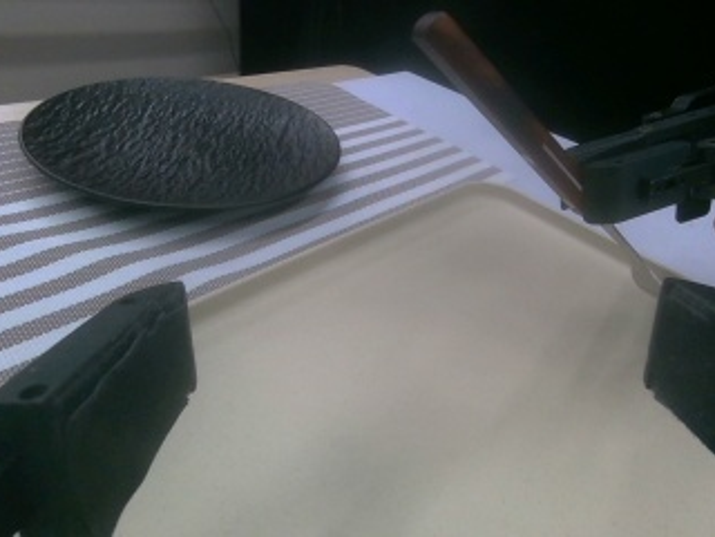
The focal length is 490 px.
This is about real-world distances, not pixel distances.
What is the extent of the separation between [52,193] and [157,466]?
207mm

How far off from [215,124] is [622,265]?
0.326m

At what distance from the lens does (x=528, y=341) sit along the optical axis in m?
0.259

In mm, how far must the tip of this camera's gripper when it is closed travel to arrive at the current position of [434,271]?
184

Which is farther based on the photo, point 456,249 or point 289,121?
point 289,121

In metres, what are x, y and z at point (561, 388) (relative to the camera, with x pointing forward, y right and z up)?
(0.236, 0.101, -0.059)

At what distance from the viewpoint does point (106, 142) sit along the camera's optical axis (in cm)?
34.2

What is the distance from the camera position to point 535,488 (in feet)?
0.628

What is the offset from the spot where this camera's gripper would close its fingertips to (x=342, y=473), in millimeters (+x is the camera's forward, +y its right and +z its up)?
(72, -18, -70)

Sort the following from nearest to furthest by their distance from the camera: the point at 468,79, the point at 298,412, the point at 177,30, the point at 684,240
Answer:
the point at 468,79
the point at 298,412
the point at 684,240
the point at 177,30

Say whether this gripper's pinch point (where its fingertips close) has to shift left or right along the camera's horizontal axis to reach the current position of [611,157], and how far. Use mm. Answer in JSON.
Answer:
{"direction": "right", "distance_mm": 84}

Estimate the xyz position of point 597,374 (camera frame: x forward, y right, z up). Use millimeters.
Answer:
(246, 124, -55)

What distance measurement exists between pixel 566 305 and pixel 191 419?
0.712ft

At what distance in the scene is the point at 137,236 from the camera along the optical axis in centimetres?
28.1

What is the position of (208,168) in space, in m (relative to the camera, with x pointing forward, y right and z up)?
(0.338, -0.102, 0.069)

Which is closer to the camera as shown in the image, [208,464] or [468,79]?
[468,79]

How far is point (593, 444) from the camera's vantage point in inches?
8.36

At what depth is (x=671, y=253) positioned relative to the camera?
357mm

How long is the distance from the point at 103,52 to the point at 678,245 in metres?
1.585

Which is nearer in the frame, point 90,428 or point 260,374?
point 90,428

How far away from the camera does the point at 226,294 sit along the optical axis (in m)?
0.238

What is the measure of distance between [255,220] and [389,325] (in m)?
0.118

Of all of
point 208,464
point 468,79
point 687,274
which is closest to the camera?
point 468,79

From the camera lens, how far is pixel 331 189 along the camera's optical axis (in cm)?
35.8

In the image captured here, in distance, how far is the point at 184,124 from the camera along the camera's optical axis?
1.269 ft

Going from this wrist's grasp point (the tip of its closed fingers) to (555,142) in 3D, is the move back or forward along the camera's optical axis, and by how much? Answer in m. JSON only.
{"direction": "forward", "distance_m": 0.059}

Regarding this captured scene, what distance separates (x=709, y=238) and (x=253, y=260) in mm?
365
